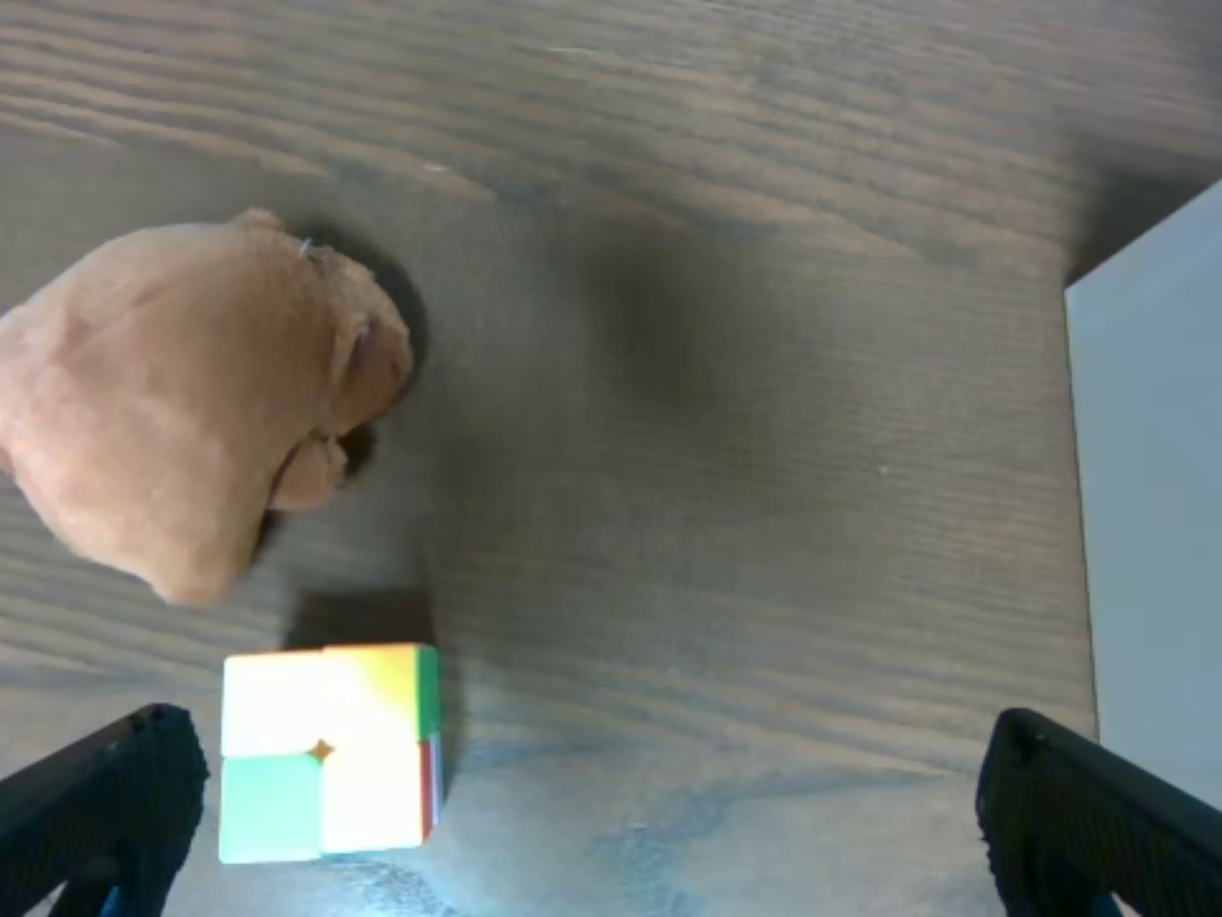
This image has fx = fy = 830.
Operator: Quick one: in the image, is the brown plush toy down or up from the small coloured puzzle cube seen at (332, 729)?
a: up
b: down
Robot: a
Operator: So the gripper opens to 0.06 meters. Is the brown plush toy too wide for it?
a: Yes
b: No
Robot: a
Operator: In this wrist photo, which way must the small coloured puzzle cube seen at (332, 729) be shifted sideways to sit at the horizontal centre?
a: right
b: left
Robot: a
